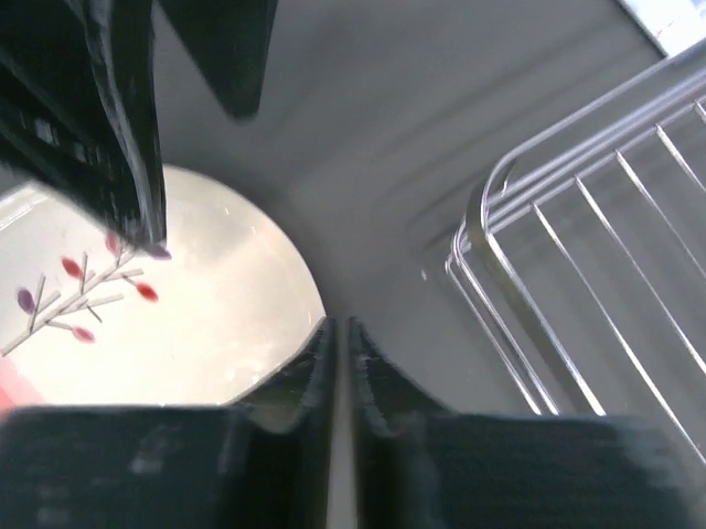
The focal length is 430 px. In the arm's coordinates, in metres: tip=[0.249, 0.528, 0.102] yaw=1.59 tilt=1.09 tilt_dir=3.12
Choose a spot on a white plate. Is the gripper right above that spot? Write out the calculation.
White plate: pixel (224, 311)
Where the gripper would land: (331, 338)
Offset right in the picture ≈ -0.055 m
Offset up in the picture ≈ 0.013 m
Picture right, in the arm's axes = (cos(yaw), sin(yaw)) = (cos(1.59), sin(1.59)) = (-0.019, 1.000)
Picture up, in the arm's axes = (-sin(yaw), cos(yaw)) = (-1.000, -0.019)
Move = offset right × picture right + offset up × picture up = -0.055 × (-0.019, 1.000) + 0.013 × (-1.000, -0.019) = (-0.012, -0.055) m
Target = tip + move = (0.249, 0.528) + (-0.012, -0.055) = (0.237, 0.473) m
Distance to move = √((-0.012)² + (-0.055)²) = 0.056 m
Lined up (within 0.02 m)? 0.056 ≥ 0.02, so no
